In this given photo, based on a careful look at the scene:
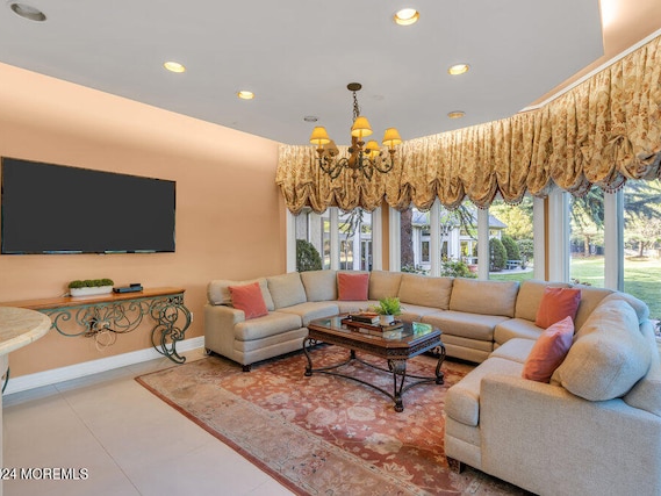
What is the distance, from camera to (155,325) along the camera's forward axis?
4.26 meters

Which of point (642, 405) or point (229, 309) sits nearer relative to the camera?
point (642, 405)

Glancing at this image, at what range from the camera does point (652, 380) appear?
1.56 m

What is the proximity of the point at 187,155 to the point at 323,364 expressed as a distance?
122 inches

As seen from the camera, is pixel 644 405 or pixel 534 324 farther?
pixel 534 324

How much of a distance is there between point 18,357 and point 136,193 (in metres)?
1.88

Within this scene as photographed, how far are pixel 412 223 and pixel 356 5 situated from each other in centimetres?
384

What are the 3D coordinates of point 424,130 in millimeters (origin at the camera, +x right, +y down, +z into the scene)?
(1215, -1508, 4452)

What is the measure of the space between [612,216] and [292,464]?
378cm

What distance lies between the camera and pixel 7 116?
3.30 metres

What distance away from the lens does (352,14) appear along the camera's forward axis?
7.25 feet

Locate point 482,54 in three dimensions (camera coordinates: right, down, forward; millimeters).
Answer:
(1172, -1490, 2642)

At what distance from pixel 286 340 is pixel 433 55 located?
3.21 m

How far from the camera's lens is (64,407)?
9.87 feet

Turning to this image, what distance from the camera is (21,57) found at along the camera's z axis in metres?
2.90

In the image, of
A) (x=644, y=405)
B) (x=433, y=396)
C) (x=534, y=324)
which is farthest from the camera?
(x=534, y=324)

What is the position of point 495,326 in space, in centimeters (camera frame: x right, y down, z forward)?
(175, 84, 363)

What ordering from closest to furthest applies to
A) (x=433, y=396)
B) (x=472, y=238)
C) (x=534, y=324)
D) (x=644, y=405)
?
1. (x=644, y=405)
2. (x=433, y=396)
3. (x=534, y=324)
4. (x=472, y=238)

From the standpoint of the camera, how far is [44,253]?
3415mm

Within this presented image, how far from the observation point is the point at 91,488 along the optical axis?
80.0 inches

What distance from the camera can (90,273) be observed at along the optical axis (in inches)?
147

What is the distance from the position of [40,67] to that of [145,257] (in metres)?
1.98

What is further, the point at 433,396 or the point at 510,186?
the point at 510,186
